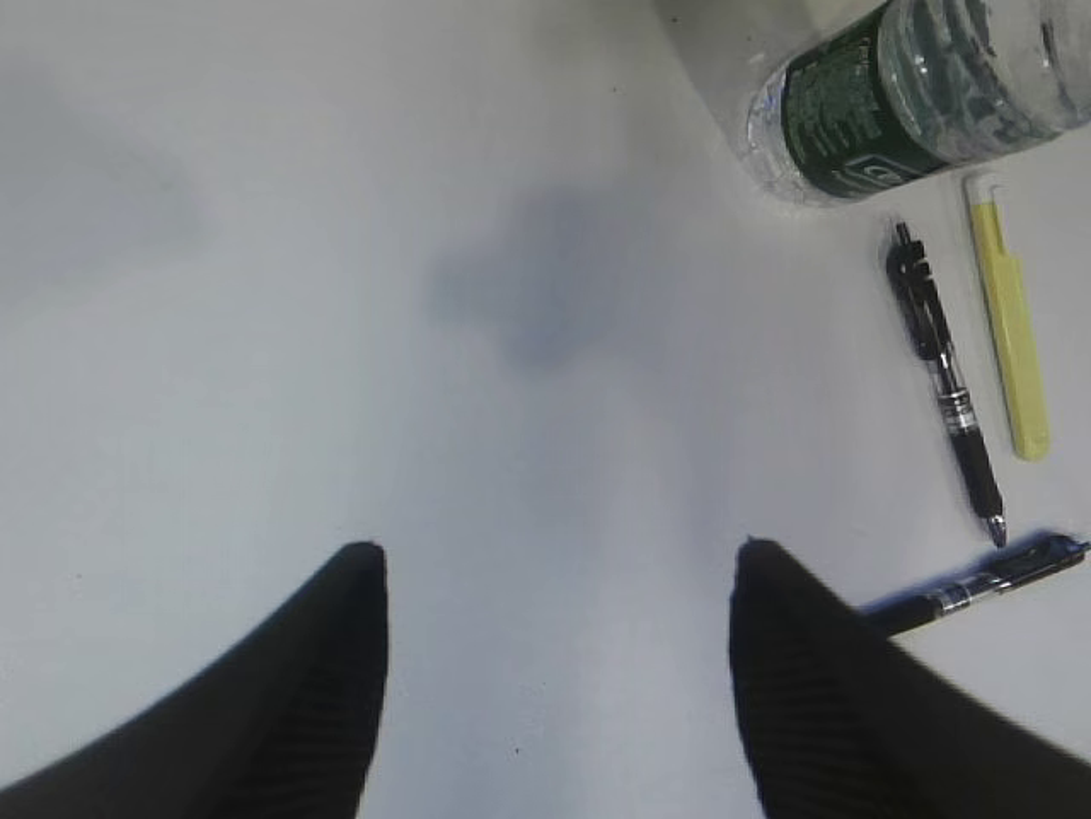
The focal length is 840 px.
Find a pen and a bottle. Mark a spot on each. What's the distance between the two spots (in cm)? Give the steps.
Pen: at (907, 265), depth ≈ 34.5 cm
Bottle: at (929, 86), depth ≈ 24.0 cm
Offset across the image ≈ 5.3 cm
Depth offset = 34.5 - 24.0 = 10.5 cm
Distance = √(offset across the image² + depth offset²) = √(5.3² + 10.5²) = 11.8 cm
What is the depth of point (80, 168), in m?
0.26
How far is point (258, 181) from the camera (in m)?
0.27
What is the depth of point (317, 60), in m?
0.28
